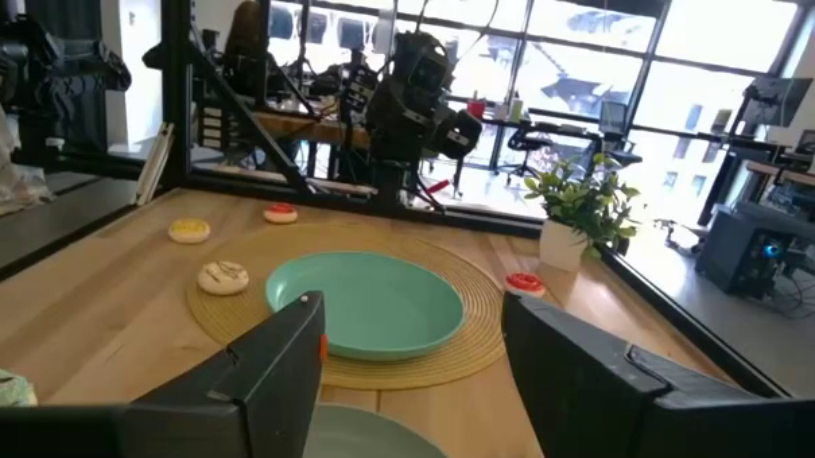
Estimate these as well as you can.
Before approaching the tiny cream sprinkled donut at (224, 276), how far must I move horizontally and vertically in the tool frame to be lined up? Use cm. left 17.5 cm, then down 13.8 cm
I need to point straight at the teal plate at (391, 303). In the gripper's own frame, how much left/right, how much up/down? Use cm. left 0.1 cm, then down 17.1 cm
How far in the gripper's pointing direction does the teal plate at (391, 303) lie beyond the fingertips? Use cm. approximately 32.3 cm
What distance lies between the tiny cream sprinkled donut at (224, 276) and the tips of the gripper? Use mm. approximately 390 mm
